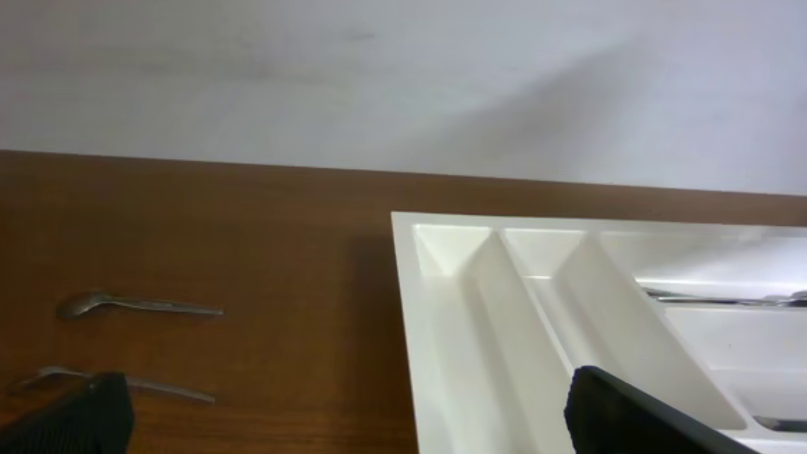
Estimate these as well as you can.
> To grab the metal spoon at (74, 306), should the gripper move toward the left or right side of the image?
Left
> If a wipe transition reveals the image starting from the right edge, is the gripper revealed after or before the thin metal utensil at (46, 372)?
Before
> Starting at the middle of the photo, does the path to the metal spoon at (74, 306) head away from or towards the left border?
Towards
